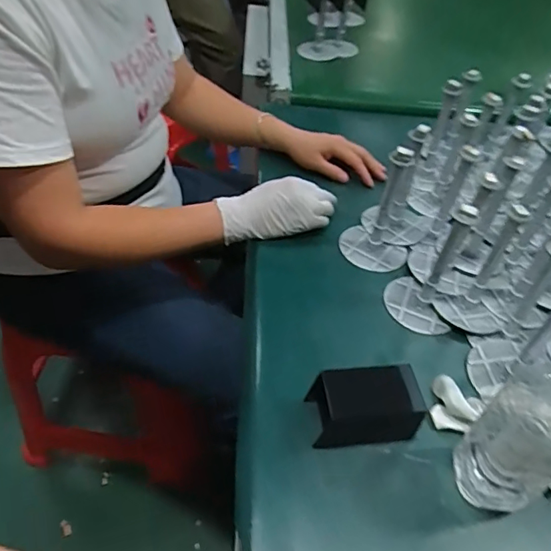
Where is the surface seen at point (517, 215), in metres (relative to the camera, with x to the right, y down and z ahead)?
(0.267, -0.067, 0.550)

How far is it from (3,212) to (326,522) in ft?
1.59

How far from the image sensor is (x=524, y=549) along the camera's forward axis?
44.7 centimetres

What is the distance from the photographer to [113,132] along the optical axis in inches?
24.97

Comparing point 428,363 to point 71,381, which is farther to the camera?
point 71,381

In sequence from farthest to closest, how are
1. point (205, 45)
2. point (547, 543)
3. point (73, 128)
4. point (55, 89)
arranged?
point (205, 45)
point (73, 128)
point (55, 89)
point (547, 543)

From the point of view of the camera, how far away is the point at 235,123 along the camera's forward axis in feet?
2.80

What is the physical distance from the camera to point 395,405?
0.47 m

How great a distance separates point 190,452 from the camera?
1.09m

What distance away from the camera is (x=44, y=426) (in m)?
1.06

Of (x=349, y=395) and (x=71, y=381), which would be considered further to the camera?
(x=71, y=381)

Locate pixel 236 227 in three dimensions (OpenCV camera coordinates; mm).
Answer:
(-53, -65, 683)

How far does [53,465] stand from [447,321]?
3.392 ft

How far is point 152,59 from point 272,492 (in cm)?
58.0

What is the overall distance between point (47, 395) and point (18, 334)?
502 mm

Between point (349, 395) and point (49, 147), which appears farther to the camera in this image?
point (49, 147)

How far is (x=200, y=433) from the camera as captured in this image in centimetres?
108.5

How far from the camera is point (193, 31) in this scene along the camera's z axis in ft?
5.47

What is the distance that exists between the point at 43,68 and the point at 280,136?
16.88 inches

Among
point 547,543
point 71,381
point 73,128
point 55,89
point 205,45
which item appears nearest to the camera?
point 547,543

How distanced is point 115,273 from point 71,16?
0.36m

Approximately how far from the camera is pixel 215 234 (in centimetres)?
66.6

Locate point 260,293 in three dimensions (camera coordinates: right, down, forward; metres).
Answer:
(-0.019, 0.023, 0.633)
